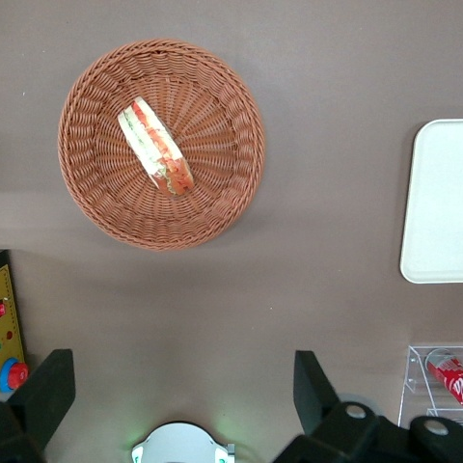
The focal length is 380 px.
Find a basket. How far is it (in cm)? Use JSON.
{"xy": [96, 206], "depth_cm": 56.3}
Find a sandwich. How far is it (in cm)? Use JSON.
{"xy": [155, 145], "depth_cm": 47.8}
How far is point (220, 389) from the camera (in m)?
0.705
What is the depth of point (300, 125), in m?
0.572
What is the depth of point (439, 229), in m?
0.612
